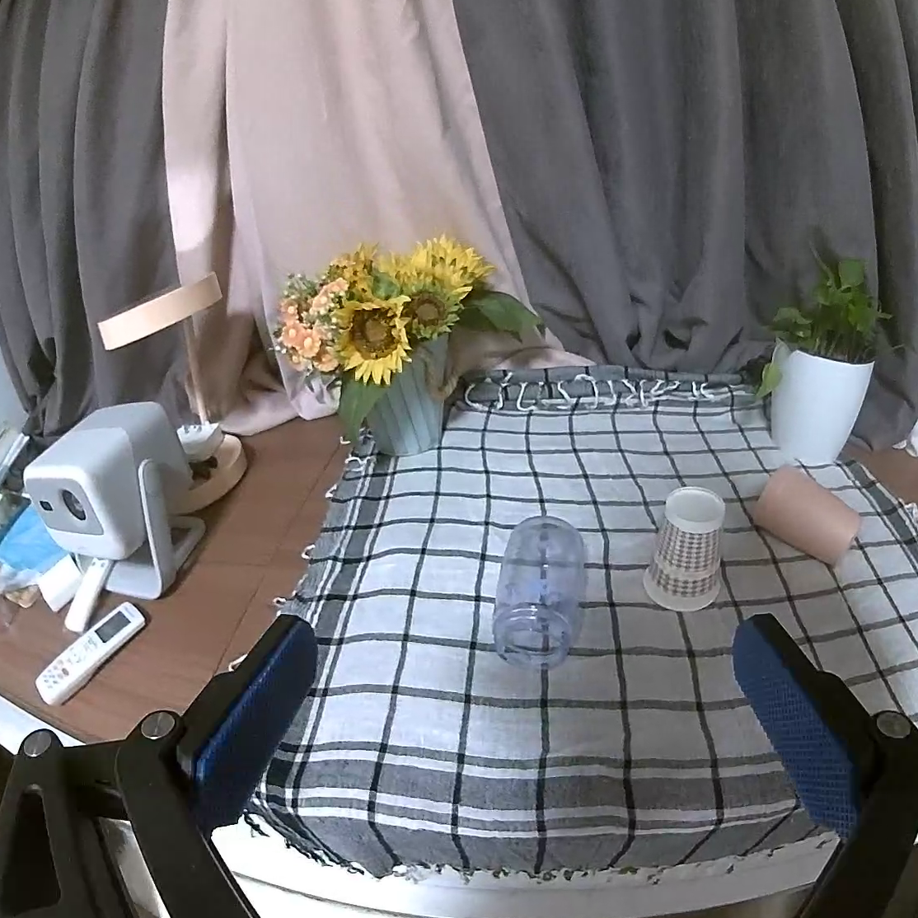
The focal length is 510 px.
Operator: Reading across the image the way English is read, which one comes earlier, the projector or the pink cup at 807,513?
Robot: the projector
Operator: If the robot shifts sideways to the camera's left, does it go away from or toward the projector?
Robot: toward
